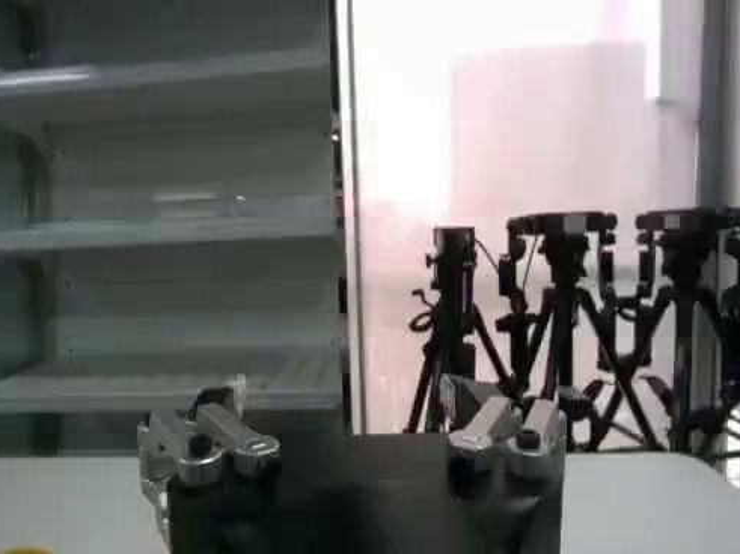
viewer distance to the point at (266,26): 140 centimeters.
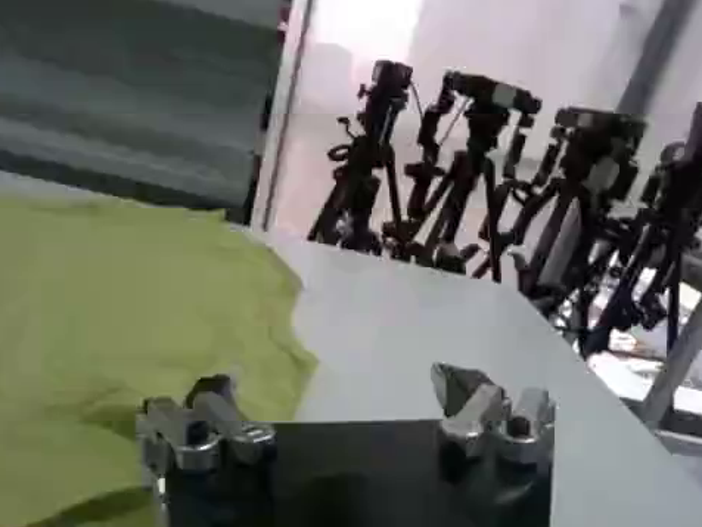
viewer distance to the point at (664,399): 132 centimeters.
